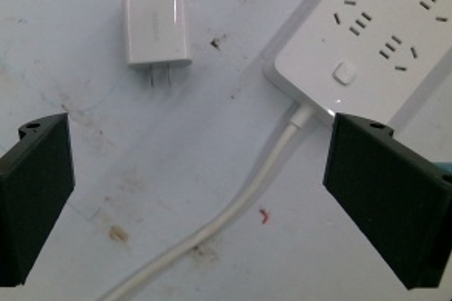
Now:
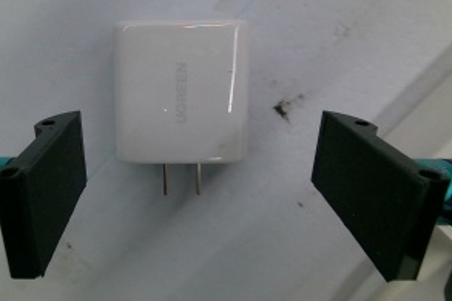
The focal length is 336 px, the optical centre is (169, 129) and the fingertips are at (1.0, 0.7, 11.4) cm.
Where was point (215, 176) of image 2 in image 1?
[181, 83]
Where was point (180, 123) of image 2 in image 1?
[156, 41]
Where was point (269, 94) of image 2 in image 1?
[207, 36]
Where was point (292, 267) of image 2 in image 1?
[232, 136]
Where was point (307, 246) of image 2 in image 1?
[239, 122]
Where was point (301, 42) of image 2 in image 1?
[221, 7]
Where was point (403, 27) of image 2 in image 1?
out of view
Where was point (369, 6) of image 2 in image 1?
out of view
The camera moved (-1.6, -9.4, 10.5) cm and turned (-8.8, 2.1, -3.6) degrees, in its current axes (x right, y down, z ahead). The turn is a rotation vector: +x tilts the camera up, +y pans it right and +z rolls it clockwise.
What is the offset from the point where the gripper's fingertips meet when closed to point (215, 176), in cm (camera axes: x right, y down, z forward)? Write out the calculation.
In image 1: (181, 83)
Lens distortion: small
Corrected for the turn = (181, 83) rotated by (8.8, -2.1, 3.6) degrees = (173, 29)
Parallax in y = 29 - 176 = -147 px
Pixels from centre = 29 - 129 = -100 px
Depth = (focal length × move down - pixels from centre × move ahead) / parallax = (336 × (-9.4) - (-100) × 10.5) / (-147) = (-3158.4 - (-1050)) / (-147) = -2108.4 / (-147) = 14.3 cm
Right of the camera = (x - centre x) × depth / focal length = (215 - 169) × 14.3 / 336 = 2.0 cm
Down from the camera = (y - centre y) × depth / focal length = (176 - 129) × 14.3 / 336 = 2.0 cm
From the fingertips = (right, down, depth) - fingertips = (2.0, 2.0, 14.3) - (1.0, 0.7, 11.4) = (1.0, 1.3, 2.9) cm
If I closed now, would that point be between the fingertips? no
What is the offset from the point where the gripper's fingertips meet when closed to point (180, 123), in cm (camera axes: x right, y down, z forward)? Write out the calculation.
In image 1: (156, 41)
Lens distortion: small
Corrected for the turn = (156, 41) rotated by (8.8, -2.1, 3.6) degrees = (150, -18)
Parallax in y = -18 - 123 = -141 px
Pixels from centre = -18 - 129 = -147 px
Depth = (focal length × move down - pixels from centre × move ahead) / parallax = (336 × (-9.4) - (-147) × 10.5) / (-141) = (-3158.4 - (-1543.5)) / (-141) = -1614.9 / (-141) = 11.5 cm
Right of the camera = (x - centre x) × depth / focal length = (180 - 169) × 11.5 / 336 = 0.4 cm
Down from the camera = (y - centre y) × depth / focal length = (123 - 129) × 11.5 / 336 = -0.2 cm
From the fingertips = (right, down, depth) - fingertips = (0.4, -0.2, 11.5) - (1.0, 0.7, 11.4) = (-0.6, -0.9, 0.1) cm
If I closed now, would that point be between the fingertips? yes
